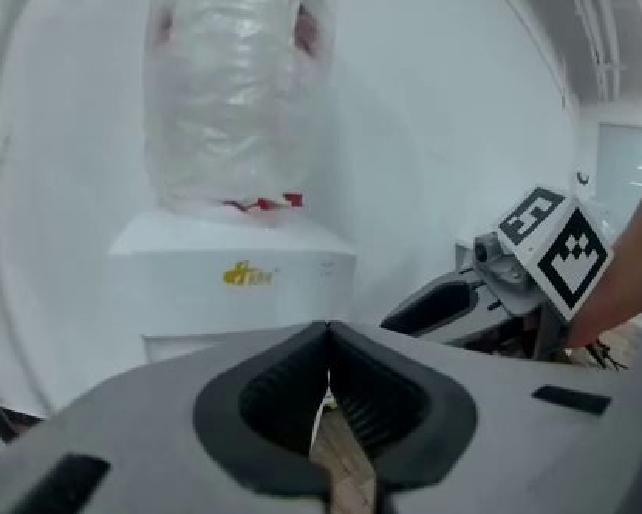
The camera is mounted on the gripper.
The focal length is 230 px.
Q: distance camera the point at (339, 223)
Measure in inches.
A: 25.2
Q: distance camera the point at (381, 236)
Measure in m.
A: 0.724
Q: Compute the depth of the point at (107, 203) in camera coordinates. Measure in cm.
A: 37.8
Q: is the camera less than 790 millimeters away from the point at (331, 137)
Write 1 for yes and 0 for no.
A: 1
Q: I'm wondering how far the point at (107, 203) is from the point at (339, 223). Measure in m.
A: 0.559
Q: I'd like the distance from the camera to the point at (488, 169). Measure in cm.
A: 87.3
